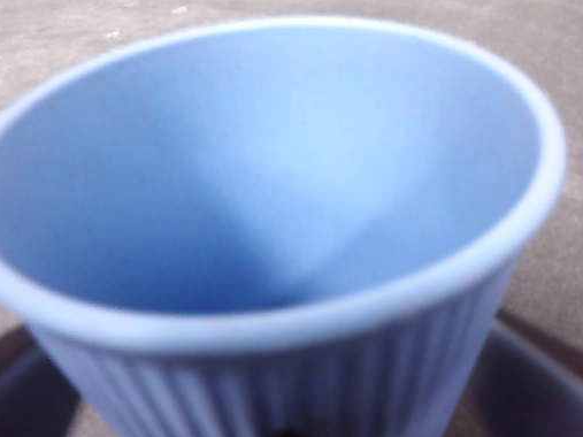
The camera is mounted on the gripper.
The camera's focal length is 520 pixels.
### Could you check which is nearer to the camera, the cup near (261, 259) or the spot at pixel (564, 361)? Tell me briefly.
The spot at pixel (564, 361) is nearer the lens.

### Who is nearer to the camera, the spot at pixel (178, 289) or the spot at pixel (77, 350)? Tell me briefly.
It looks like the spot at pixel (77, 350) is nearer.

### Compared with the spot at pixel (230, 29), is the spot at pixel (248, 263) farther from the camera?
yep

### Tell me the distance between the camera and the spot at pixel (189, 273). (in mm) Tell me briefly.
122 mm.

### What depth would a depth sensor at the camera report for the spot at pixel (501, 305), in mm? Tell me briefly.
Estimated at 180 mm.

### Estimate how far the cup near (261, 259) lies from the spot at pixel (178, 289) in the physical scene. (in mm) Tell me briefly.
Roughly 22 mm.

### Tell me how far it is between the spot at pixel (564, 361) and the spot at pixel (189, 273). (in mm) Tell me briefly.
Roughly 78 mm.

